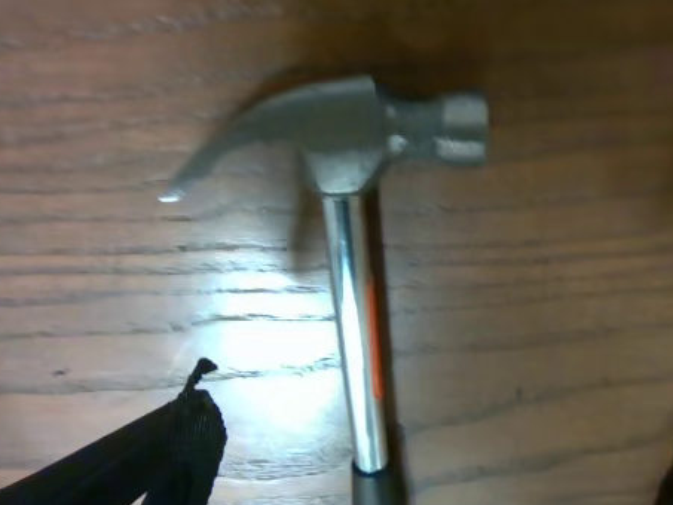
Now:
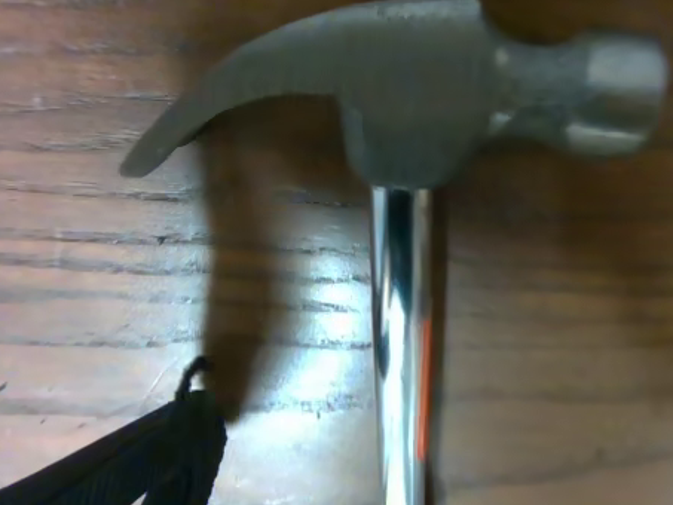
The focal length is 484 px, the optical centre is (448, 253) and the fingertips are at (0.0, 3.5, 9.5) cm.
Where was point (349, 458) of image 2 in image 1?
[328, 410]
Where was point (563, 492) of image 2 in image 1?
[496, 428]
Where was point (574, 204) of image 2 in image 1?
[465, 200]
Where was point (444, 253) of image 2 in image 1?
[380, 240]
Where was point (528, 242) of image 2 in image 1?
[437, 229]
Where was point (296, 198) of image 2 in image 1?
[276, 210]
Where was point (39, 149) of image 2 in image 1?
[100, 191]
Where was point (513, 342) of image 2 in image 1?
[438, 306]
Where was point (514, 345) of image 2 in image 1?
[439, 308]
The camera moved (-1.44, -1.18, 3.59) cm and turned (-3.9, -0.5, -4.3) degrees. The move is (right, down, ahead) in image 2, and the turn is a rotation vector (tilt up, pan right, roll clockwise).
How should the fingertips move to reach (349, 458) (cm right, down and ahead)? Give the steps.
In image 1: (328, 410)
Lens distortion: small
Corrected for the turn = (328, 410) rotated by (3.9, 0.5, 4.3) degrees = (325, 365)
Shift in y = 365 - 458 = -93 px
Pixels from centre = 365 - 253 = 112 px
Depth = (focal length * move down - pixels from centre * move ahead) / shift = (484 * (-1.18) - 112 * 3.59) / (-93) = (-571.12 - 402.08) / (-93) = -973.2 / (-93) = 10.5 cm
Right of the camera = (x - centre x) * depth / focal length = (349 - 448) * 10.5 / 484 = -2.1 cm
Down from the camera = (y - centre y) * depth / focal length = (458 - 253) * 10.5 / 484 = 4.4 cm
From the fingertips = (right, down, depth) - fingertips = (-2.1, 4.4, 10.5) - (0.0, 3.5, 9.5) = (-2.1, 0.9, 1.0) cm
Between the fingers? maybe
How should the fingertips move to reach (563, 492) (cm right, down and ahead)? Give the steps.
In image 1: (496, 428)
Lens distortion: small
Corrected for the turn = (496, 428) rotated by (3.9, 0.5, 4.3) degrees = (487, 395)
Shift in y = 395 - 492 = -97 px
Pixels from centre = 395 - 253 = 142 px
Depth = (focal length * move down - pixels from centre * move ahead) / shift = (484 * (-1.18) - 142 * 3.59) / (-97) = (-571.12 - 509.78) / (-97) = -1080.9 / (-97) = 11.1 cm
Right of the camera = (x - centre x) * depth / focal length = (563 - 448) * 11.1 / 484 = 2.6 cm
Down from the camera = (y - centre y) * depth / focal length = (492 - 253) * 11.1 / 484 = 5.5 cm
From the fingertips = (right, down, depth) - fingertips = (2.6, 5.5, 11.1) - (0.0, 3.5, 9.5) = (2.6, 2.0, 1.6) cm
Between the fingers? no
